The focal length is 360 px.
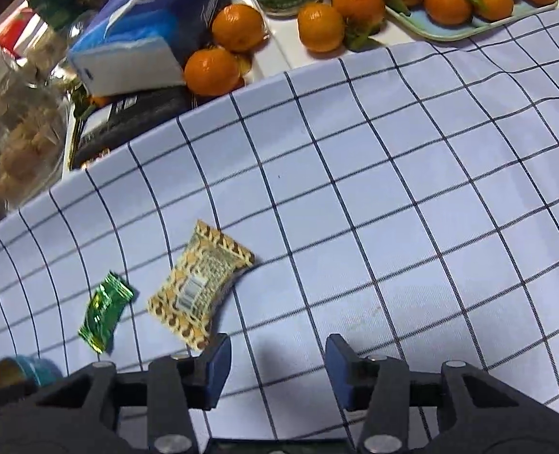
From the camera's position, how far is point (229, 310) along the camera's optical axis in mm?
216

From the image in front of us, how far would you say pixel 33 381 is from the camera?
202 millimetres

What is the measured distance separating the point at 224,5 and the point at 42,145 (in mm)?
233

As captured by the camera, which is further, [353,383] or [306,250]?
[306,250]

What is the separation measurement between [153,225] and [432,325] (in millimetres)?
201

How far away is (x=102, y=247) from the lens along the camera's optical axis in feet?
0.85

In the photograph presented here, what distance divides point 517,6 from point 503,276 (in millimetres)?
265

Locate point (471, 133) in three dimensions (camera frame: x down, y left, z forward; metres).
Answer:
(-0.065, -0.128, 0.210)

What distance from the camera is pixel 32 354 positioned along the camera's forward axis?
0.26 metres

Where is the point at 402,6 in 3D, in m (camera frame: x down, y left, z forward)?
(-0.185, -0.101, 0.244)

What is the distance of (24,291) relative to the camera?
26.7 centimetres

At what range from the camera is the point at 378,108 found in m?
0.24

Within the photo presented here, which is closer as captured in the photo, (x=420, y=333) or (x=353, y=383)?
(x=353, y=383)

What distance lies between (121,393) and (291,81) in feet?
0.72

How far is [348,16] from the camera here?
250mm

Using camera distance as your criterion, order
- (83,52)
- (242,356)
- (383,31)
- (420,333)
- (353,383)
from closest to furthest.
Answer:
1. (353,383)
2. (420,333)
3. (242,356)
4. (83,52)
5. (383,31)

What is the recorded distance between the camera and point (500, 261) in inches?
6.97

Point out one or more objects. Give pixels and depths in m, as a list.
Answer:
- tan packet (199, 288): 0.206 m
- green candy (106, 312): 0.229 m
